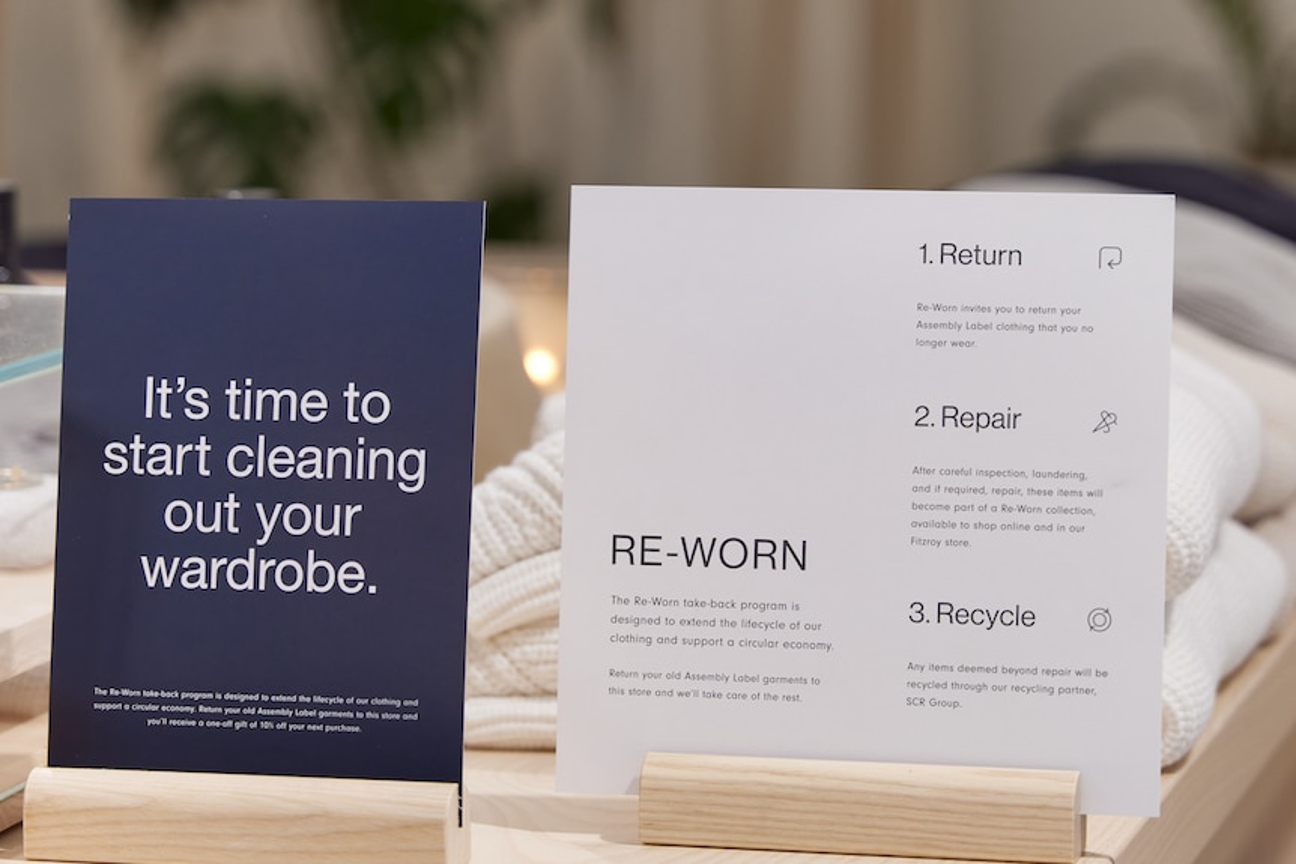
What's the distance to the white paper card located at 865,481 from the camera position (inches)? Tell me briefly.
The white paper card located at 865,481 sits about 32.1 in away.

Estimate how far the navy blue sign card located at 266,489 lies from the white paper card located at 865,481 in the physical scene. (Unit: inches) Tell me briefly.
8.3 in or so.

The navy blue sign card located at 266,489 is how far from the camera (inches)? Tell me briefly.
Looks like 32.0 in.

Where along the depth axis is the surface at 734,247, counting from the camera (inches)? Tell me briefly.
Close to 32.5 in.

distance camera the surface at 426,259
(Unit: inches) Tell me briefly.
About 31.9 in from the camera.

